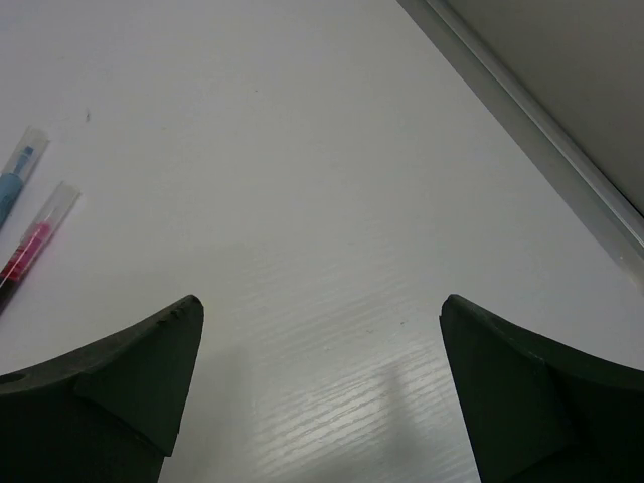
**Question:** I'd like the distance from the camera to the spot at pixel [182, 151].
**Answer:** 263 mm

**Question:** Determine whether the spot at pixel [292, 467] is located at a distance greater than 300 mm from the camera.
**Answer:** nope

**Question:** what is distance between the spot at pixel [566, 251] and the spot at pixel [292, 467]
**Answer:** 188 mm

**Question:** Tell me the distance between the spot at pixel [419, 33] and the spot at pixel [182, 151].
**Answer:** 216 mm

